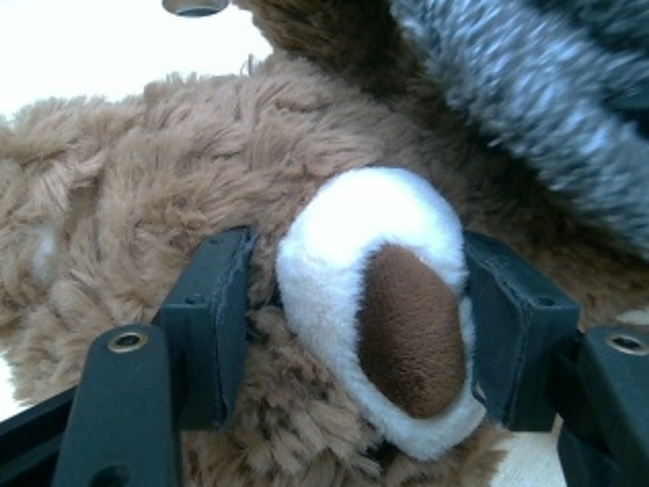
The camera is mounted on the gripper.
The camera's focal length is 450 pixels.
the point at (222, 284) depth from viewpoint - 7.3 cm.
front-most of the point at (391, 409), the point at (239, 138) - The point at (391, 409).
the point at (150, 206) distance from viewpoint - 9.3 cm.
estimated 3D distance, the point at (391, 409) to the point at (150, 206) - 6.2 cm.
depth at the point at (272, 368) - 8.2 cm.
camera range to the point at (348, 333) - 7.7 cm.
